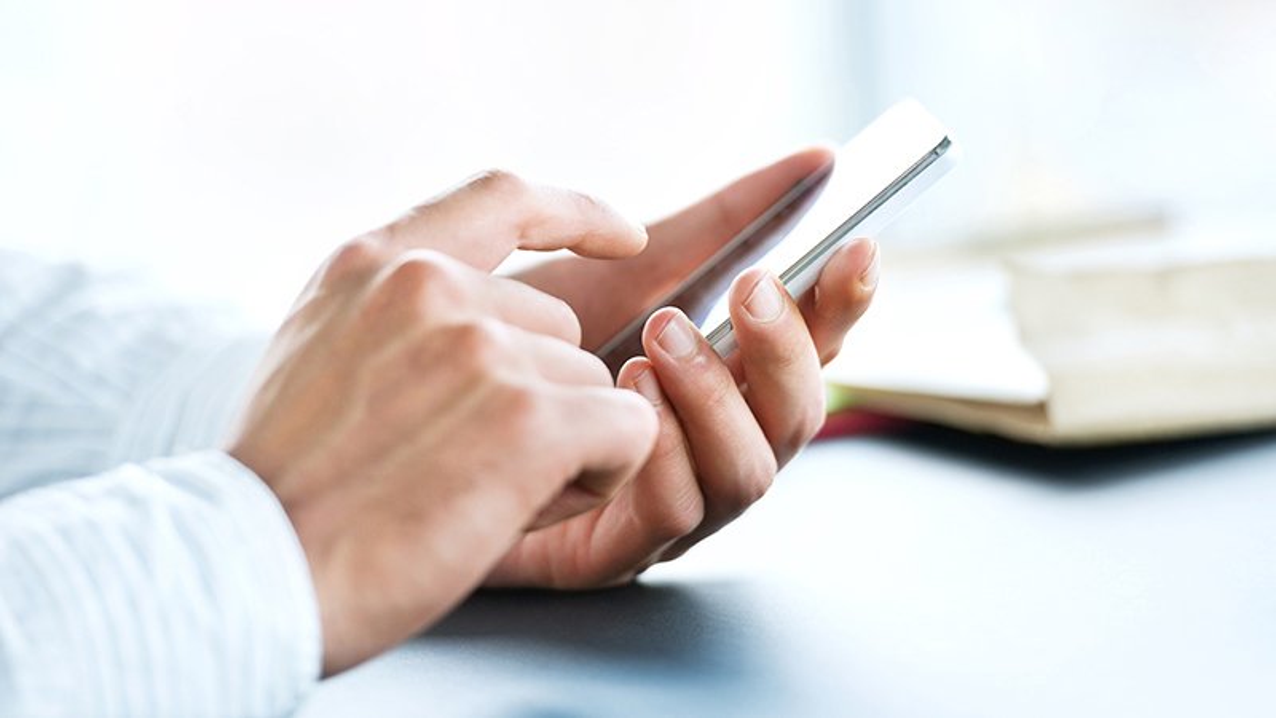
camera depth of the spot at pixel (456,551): 52 cm.
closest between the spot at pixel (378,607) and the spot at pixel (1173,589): The spot at pixel (378,607).
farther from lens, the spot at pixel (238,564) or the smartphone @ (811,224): The smartphone @ (811,224).
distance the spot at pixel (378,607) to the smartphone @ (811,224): 20 cm.
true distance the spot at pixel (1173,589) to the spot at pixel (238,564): 25 cm.
